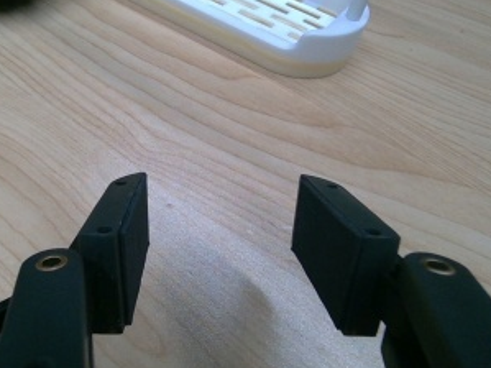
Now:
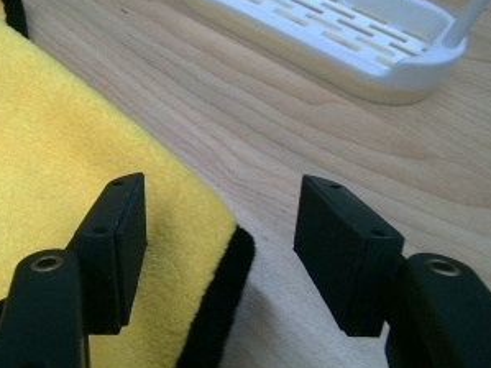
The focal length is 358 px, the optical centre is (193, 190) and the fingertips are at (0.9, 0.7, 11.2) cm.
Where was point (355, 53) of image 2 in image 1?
[269, 29]
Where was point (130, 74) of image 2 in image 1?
[48, 56]
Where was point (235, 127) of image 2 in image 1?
[149, 103]
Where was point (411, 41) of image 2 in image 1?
[324, 18]
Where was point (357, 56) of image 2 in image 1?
[270, 32]
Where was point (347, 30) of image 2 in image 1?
[263, 8]
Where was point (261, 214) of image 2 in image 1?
[167, 183]
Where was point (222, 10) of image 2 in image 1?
out of view
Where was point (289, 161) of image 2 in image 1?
[199, 133]
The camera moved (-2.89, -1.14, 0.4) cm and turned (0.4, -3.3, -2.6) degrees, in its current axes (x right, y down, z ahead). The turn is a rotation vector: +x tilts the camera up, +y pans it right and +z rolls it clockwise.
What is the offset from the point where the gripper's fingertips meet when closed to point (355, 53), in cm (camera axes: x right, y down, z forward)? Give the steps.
In image 1: (269, 29)
Lens distortion: small
Without the rotation = (269, 29) rotated by (-0.4, 3.3, 2.6) degrees = (298, 34)
Disparity in x = 298 - 355 = -57 px
Pixels from centre = 298 - 193 = 105 px
Depth = (focal length · move right - pixels from centre · move ahead) / disparity = (358 · (-2.89) - 105 · 0.4) / (-57) = (-1034.62 - 42) / (-57) = -1076.62 / (-57) = 18.9 cm
Right of the camera = (x - centre x) · depth / focal length = (355 - 193) · 18.9 / 358 = 8.6 cm
Down from the camera = (y - centre y) · depth / focal length = (53 - 190) · 18.9 / 358 = -7.2 cm
Offset = (right, down, depth) - fingertips = (8.6, -7.2, 18.9) - (0.9, 0.7, 11.2) = (7.7, -7.9, 7.7) cm
Is that point where the fingertips would close? no
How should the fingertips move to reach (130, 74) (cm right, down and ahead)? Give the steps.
In image 1: (48, 56)
Lens distortion: small
Without the rotation = (48, 56) rotated by (-0.4, 3.3, 2.6) degrees = (78, 56)
Disparity in x = 78 - 130 = -52 px
Pixels from centre = 78 - 193 = -115 px
Depth = (focal length · move right - pixels from centre · move ahead) / disparity = (358 · (-2.89) - (-115) · 0.4) / (-52) = (-1034.62 - (-46)) / (-52) = -988.62 / (-52) = 19.0 cm
Right of the camera = (x - centre x) · depth / focal length = (130 - 193) · 19.0 / 358 = -3.3 cm
Down from the camera = (y - centre y) · depth / focal length = (74 - 190) · 19.0 / 358 = -6.2 cm
Offset = (right, down, depth) - fingertips = (-3.3, -6.2, 19.0) - (0.9, 0.7, 11.2) = (-4.2, -6.9, 7.8) cm
Is that point where the fingertips would close? no
